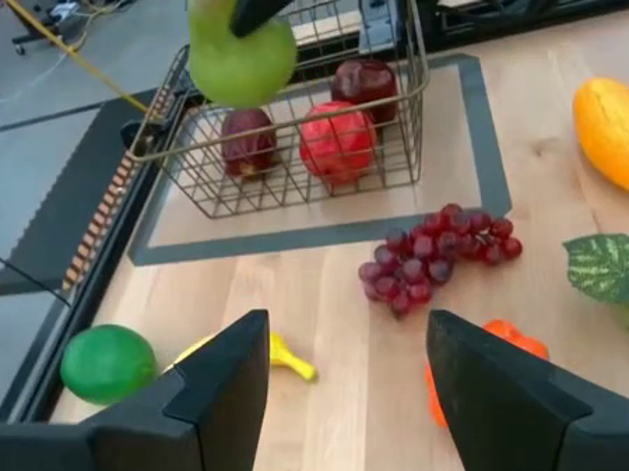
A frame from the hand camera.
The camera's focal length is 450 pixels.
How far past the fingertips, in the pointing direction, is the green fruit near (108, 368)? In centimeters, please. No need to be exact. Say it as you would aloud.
twenty-one centimetres
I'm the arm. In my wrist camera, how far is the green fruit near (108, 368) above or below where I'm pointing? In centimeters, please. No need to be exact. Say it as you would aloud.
down by fifteen centimetres
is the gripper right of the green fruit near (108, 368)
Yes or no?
yes
